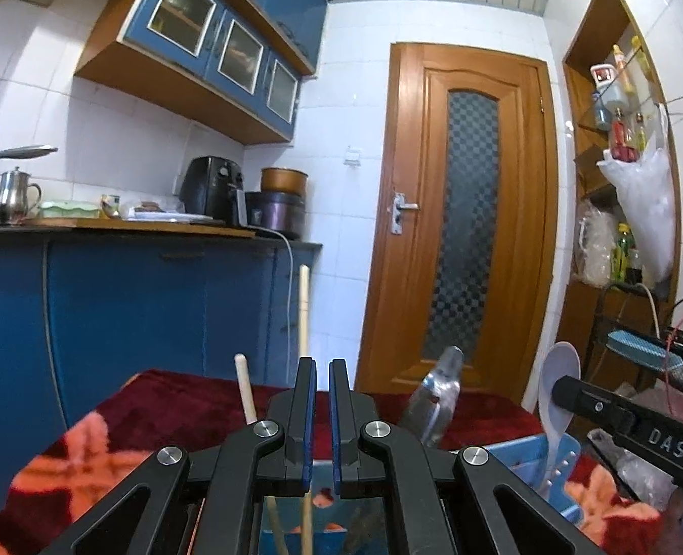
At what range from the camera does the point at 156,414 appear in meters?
0.268

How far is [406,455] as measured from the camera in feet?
0.224

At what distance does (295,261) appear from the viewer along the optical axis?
1.346 m

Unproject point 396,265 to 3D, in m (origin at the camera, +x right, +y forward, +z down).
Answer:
(0.239, 1.350, -0.053)

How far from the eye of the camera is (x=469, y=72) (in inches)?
48.04

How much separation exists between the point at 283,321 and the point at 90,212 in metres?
0.879

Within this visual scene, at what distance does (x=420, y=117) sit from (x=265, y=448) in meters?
1.486

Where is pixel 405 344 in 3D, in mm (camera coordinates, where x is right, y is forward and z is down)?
(291, 1373, 303)

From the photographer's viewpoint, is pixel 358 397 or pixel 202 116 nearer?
pixel 358 397

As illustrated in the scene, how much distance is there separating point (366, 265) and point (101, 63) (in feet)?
4.551

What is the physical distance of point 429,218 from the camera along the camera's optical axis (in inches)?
51.50

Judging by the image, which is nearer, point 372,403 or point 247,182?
point 372,403

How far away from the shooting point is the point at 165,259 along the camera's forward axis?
649 mm

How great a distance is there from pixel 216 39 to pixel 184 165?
59.3 cm

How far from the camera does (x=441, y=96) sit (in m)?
1.250

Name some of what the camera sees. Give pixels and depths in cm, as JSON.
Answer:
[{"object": "wooden door", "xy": [464, 218], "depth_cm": 129.3}, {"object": "spoon", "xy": [560, 361], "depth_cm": 14.8}, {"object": "blue plastic utensil holder", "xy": [524, 461], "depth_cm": 14.7}, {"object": "metal utensil", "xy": [438, 395], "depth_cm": 12.9}]

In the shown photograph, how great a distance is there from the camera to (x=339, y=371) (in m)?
0.110

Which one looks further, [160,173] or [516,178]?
[516,178]
